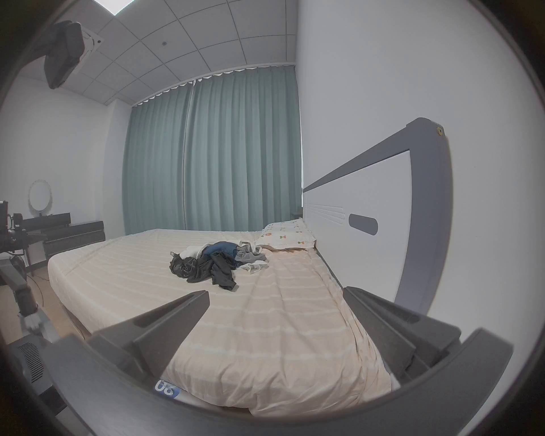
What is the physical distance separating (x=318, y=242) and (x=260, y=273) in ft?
1.282

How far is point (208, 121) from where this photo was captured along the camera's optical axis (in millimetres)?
1830

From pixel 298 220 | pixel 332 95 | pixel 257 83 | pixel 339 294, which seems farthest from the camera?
pixel 257 83

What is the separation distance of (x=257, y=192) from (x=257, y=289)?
152.8cm

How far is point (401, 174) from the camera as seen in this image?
0.198 m

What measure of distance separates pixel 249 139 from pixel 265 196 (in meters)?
0.811

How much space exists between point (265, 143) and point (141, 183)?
226.5 centimetres

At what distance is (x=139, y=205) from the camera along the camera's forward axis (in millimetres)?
2075

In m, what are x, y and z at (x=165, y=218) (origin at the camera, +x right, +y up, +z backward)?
(-1.730, 0.004, -2.064)

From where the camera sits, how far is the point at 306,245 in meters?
0.932

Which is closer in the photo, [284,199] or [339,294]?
[339,294]

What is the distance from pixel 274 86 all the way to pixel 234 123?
0.828 m

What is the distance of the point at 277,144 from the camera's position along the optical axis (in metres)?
1.832

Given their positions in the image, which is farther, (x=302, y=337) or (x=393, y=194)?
(x=302, y=337)

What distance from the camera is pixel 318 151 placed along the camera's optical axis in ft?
2.852

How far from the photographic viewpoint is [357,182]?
1.224 ft

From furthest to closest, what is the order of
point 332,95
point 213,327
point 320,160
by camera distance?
point 320,160
point 332,95
point 213,327

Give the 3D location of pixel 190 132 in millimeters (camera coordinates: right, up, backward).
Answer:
(-1245, 1312, -1863)

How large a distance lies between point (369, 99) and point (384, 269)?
1.282ft

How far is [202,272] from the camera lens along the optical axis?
0.622 metres

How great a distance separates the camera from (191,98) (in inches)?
70.32

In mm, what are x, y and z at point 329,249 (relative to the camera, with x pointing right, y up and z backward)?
(258, -142, -631)

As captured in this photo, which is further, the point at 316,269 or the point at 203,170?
the point at 203,170
